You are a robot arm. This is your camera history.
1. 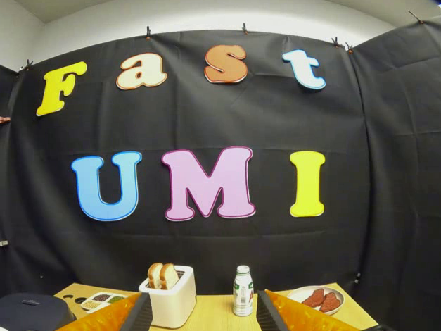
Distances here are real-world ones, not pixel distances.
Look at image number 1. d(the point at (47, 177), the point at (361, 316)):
1.374 m
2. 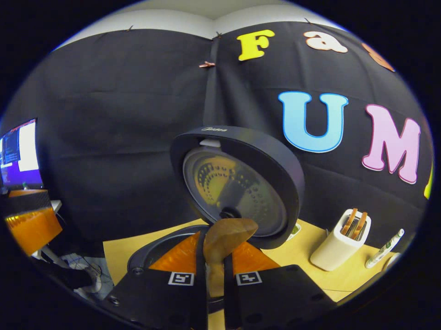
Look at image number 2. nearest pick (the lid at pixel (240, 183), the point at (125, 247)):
the lid at pixel (240, 183)
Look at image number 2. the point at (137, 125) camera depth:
0.853 m
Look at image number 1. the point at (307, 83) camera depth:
1.036 m
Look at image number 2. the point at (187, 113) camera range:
0.990 m
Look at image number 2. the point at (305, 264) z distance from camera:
0.310 m
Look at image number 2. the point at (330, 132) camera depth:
0.493 m
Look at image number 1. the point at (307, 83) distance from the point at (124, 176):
1.009 m
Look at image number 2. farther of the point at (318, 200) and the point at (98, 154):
the point at (98, 154)
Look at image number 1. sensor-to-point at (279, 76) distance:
1.024 m
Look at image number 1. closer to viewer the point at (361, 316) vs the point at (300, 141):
the point at (361, 316)
